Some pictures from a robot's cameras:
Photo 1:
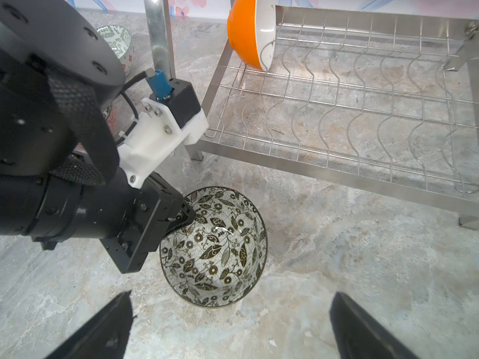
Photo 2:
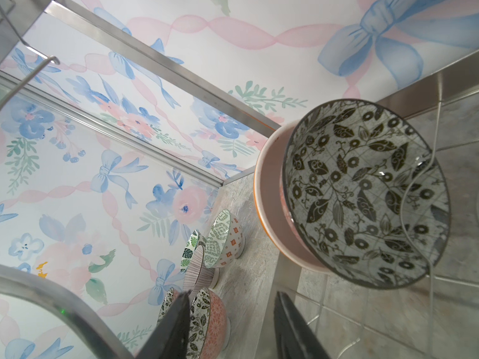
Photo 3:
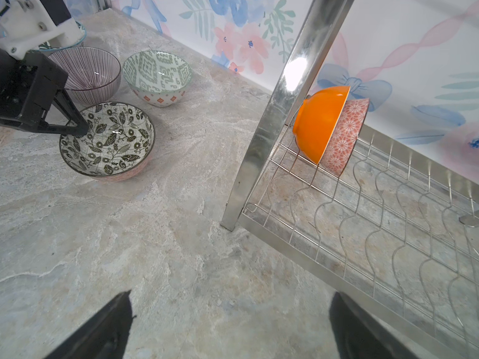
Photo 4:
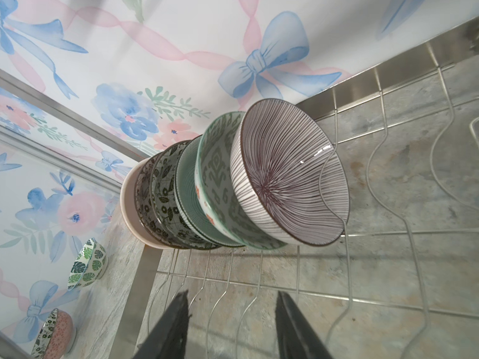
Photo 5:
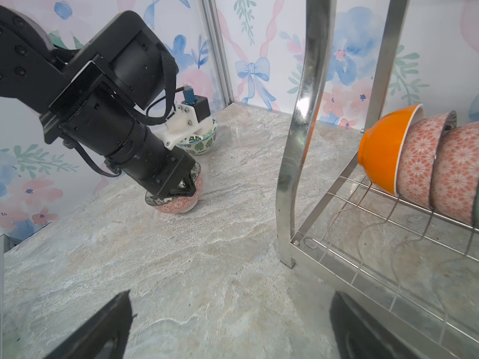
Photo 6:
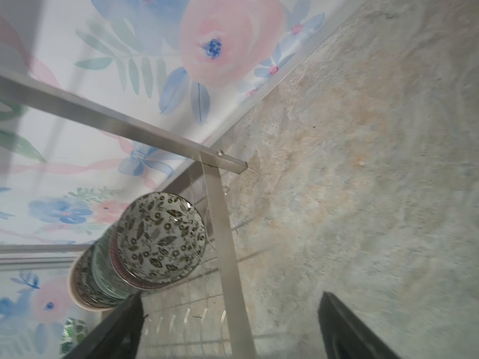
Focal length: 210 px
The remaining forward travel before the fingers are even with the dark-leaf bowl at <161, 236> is 19.4 cm.
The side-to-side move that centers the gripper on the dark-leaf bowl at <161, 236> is 10.3 cm to the left.
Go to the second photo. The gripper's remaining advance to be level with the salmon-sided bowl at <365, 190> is 9.6 cm.
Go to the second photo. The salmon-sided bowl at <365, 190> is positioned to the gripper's right.
